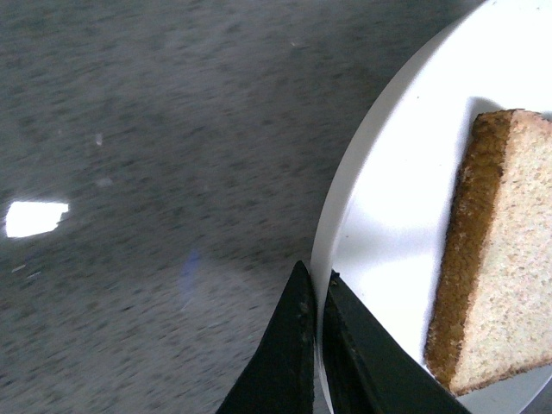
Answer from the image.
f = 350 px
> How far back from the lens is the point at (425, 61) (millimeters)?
78 millimeters or so.
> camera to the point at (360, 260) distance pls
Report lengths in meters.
That's 0.111 meters.
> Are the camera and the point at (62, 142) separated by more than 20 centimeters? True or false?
false
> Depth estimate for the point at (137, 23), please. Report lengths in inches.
4.7 inches or so.
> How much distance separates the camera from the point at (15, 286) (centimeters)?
It's about 11.5 centimeters away.
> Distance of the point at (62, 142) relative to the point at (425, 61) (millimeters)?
That's roughly 112 millimeters.
